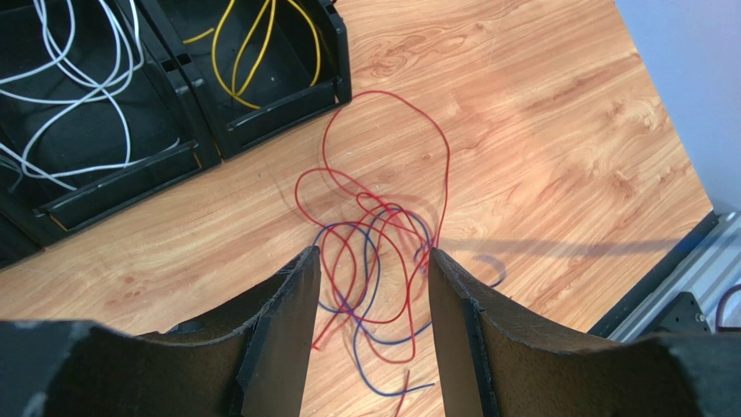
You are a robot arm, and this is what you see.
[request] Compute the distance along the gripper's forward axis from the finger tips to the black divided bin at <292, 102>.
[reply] Approx. 16.9cm.
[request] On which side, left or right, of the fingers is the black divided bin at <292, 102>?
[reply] I'm going with left.
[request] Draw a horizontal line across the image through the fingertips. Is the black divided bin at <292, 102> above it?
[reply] Yes.
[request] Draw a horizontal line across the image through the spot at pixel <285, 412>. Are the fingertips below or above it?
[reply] In the image, the fingertips are above the spot at pixel <285, 412>.
